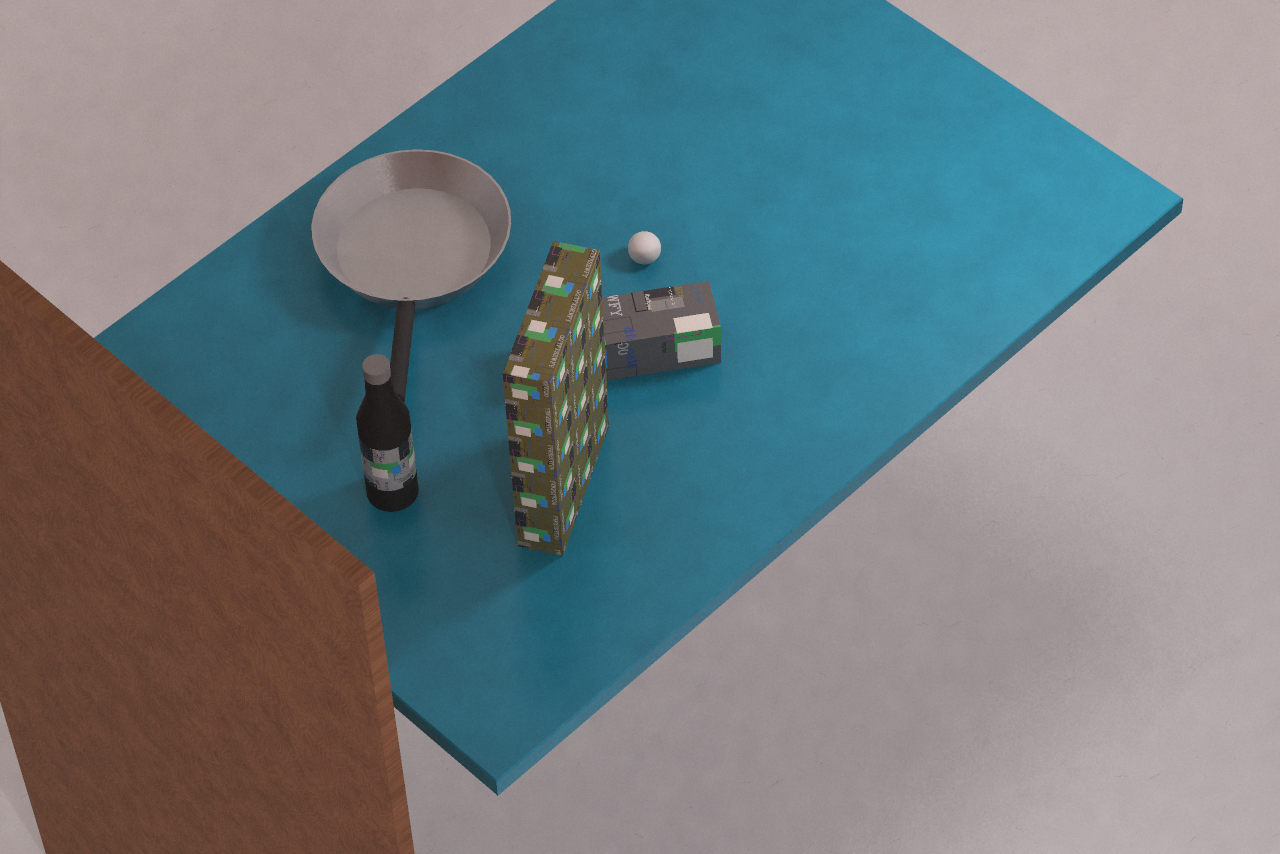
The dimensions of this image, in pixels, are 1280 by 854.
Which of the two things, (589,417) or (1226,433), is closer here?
(589,417)

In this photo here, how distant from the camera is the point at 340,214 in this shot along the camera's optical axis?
434.0 cm

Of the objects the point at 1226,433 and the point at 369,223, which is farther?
the point at 1226,433

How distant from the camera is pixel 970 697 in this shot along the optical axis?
501.7cm

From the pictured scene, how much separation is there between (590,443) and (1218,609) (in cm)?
138.0

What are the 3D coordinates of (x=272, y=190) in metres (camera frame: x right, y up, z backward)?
(-0.579, 0.372, -5.630)

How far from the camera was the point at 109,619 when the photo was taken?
4.015 m

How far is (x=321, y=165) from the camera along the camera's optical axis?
566.0 centimetres

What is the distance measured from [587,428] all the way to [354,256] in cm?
45.3

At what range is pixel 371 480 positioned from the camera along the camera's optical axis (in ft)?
13.275

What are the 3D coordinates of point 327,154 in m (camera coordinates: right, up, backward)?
(-0.496, 0.432, -5.674)

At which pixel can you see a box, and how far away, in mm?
(557,397), 3838 mm

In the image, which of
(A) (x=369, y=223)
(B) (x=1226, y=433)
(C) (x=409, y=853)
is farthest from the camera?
(B) (x=1226, y=433)

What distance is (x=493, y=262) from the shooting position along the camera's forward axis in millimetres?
4248

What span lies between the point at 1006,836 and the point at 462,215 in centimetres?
120.7

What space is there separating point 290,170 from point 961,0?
1.134 m

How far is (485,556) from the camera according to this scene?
4.041 metres

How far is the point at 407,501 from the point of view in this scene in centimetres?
407.8

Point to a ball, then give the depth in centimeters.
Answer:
[644,247], 427.0 centimeters
